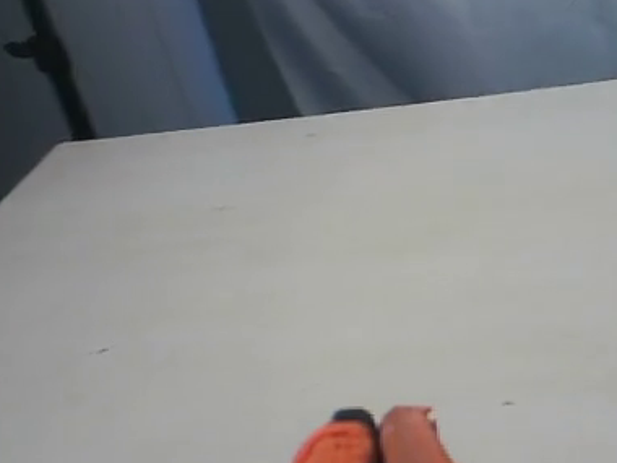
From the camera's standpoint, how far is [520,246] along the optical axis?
472mm

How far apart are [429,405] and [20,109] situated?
0.850 metres

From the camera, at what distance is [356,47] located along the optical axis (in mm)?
918

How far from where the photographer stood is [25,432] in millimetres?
427

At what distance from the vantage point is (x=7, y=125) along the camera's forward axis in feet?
3.584

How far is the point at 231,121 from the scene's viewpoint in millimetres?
1139

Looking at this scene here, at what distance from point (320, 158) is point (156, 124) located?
1.928ft

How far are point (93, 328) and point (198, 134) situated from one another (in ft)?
0.922

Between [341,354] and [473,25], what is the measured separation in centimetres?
49.4

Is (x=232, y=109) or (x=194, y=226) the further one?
(x=232, y=109)

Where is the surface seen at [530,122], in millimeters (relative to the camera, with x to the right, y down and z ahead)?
(171, -84, 610)

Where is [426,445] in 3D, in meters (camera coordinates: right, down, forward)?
(0.015, 0.027, 0.101)

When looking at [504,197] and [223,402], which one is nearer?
[223,402]

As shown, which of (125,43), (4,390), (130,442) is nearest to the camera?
(130,442)

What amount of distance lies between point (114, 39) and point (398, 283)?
2.466ft

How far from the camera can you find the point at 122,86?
113.4 cm

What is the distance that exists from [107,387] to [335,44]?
593 millimetres

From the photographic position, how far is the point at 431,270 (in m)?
0.470

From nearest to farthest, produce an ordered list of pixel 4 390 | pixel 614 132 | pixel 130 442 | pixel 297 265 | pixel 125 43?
pixel 130 442, pixel 4 390, pixel 297 265, pixel 614 132, pixel 125 43

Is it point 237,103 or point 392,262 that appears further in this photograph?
point 237,103

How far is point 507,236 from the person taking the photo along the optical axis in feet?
1.586

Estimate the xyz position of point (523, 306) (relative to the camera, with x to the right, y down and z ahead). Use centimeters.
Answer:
(11.6, 4.0, 42.3)

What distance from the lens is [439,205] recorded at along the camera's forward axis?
534 millimetres
